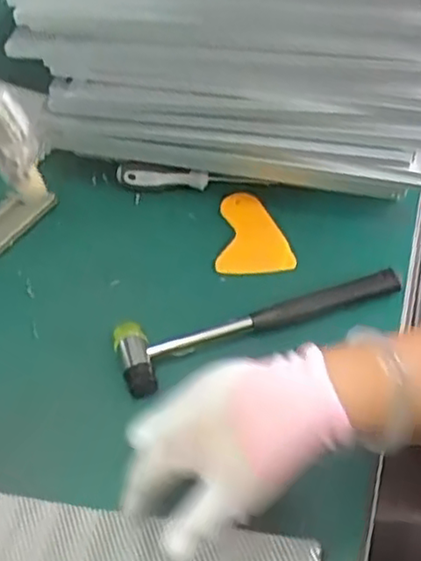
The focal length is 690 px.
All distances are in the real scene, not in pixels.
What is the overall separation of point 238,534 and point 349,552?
7.6 cm

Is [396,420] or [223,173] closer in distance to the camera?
[396,420]

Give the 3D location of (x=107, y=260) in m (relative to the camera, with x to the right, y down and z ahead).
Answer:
(-0.093, -0.017, 0.631)

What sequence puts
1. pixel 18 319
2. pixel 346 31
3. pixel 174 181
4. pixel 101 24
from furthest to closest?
pixel 174 181 → pixel 18 319 → pixel 101 24 → pixel 346 31

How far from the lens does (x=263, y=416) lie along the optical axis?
15.83 inches

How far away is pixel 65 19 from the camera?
551mm

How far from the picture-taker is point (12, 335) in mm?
603

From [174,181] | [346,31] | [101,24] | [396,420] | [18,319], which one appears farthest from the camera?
[174,181]

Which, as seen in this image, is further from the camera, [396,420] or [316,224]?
[316,224]

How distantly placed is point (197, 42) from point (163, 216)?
178mm

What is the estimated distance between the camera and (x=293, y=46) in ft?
1.687

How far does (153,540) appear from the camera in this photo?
462 millimetres

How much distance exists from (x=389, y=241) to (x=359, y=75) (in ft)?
0.565

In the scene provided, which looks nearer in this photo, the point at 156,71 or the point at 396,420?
the point at 396,420

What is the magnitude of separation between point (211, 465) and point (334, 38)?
31.3 cm

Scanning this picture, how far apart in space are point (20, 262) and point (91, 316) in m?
0.092

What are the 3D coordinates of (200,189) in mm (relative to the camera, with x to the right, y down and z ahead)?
(-9, -88, 682)

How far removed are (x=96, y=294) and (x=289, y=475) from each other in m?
0.285

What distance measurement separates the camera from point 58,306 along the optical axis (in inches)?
23.99

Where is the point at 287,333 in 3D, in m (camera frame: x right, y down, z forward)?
(0.064, 0.044, 0.566)

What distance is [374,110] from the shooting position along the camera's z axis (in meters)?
0.548

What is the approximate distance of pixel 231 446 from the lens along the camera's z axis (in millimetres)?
396

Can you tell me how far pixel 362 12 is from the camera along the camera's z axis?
476 millimetres
